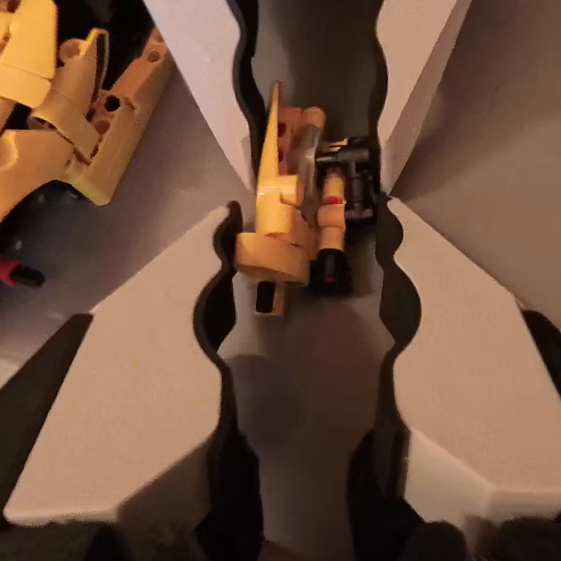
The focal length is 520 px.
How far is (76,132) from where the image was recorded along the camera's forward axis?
14.2 centimetres

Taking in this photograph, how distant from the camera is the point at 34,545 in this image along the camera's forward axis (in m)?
0.063

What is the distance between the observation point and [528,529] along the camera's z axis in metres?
0.061

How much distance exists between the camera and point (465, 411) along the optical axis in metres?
0.074

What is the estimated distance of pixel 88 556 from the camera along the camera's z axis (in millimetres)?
62
